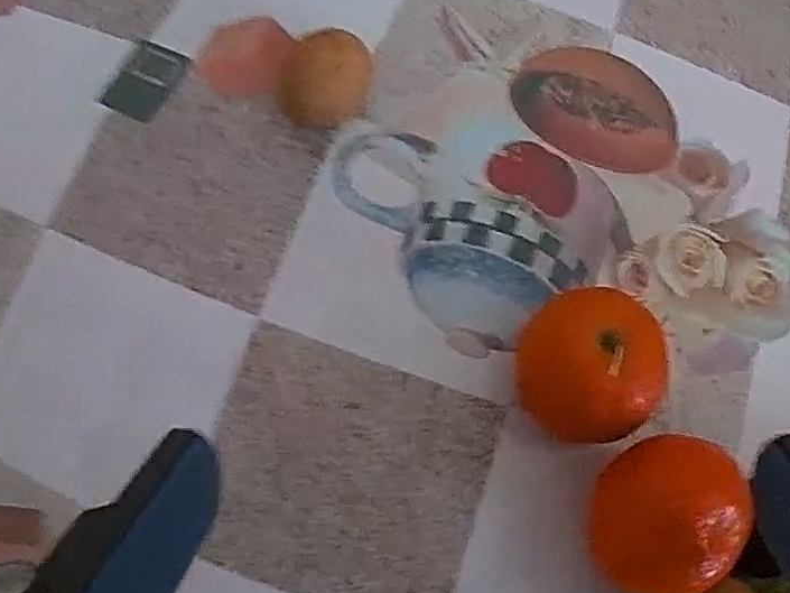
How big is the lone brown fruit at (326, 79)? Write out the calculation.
True size ≈ 2.7 cm
Opposite edges: (312, 129), (341, 29)
Size in pixels = √((341 - 312)² + (129 - 29)²) = 104 px
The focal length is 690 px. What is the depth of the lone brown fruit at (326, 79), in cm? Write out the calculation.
Distance = focal length × true size / size in pixels = 690 × 2.7 / 104 = 17.9 cm
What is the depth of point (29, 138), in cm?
16.9
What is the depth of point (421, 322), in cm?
17.4
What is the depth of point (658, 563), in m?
0.135
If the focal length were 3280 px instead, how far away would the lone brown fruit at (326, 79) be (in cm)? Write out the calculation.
Distance = focal length × true size / size in pixels = 3280 × 2.7 / 104 = 85.2 cm
